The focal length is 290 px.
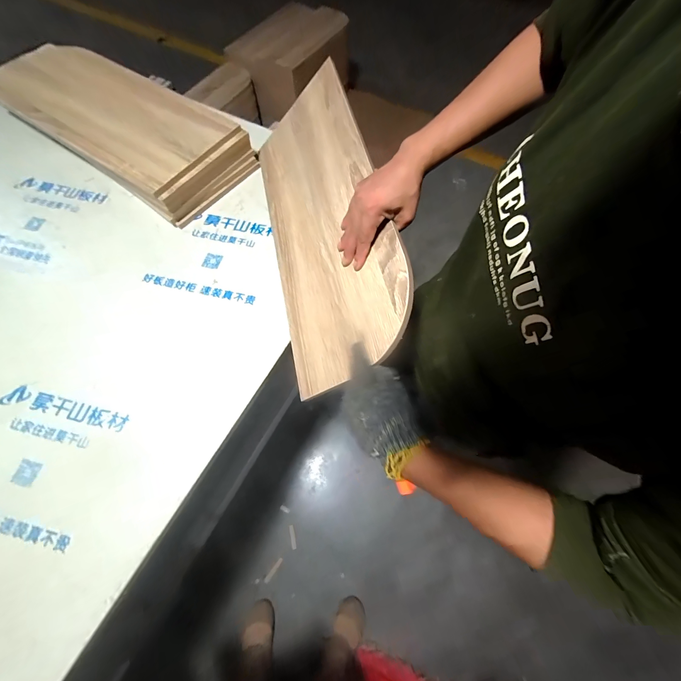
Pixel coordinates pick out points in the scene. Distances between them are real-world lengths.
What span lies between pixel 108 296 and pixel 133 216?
0.194 meters

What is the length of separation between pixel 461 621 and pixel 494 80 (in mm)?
1450

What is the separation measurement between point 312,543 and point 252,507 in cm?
25.9

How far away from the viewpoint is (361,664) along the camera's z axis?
930 millimetres

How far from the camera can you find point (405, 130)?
1.731 m

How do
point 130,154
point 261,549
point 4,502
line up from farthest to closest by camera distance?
1. point 261,549
2. point 130,154
3. point 4,502

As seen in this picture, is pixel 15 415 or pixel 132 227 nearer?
pixel 15 415

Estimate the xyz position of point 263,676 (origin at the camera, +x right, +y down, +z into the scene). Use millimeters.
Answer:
(-236, 1029, 901)

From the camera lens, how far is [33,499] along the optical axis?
1.394 ft

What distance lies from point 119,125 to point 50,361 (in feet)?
1.562

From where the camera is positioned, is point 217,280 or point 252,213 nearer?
point 217,280

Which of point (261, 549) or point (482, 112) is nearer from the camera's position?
point (482, 112)

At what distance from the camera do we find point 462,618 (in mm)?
1011

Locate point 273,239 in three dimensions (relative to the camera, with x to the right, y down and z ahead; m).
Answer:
(-0.135, -0.206, 0.596)

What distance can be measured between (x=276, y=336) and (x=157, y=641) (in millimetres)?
1112

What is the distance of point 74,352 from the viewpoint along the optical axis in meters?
0.517

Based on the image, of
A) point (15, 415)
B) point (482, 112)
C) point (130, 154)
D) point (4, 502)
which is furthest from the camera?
point (130, 154)

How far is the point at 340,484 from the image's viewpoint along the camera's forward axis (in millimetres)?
1155

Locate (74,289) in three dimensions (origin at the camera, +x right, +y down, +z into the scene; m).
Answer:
(-0.508, -0.097, 0.562)

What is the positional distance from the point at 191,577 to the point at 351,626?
0.563 m

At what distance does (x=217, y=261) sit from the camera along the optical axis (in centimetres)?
58.1

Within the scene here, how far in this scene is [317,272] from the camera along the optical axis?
48.3 cm

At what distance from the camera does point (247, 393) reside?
47.9 cm
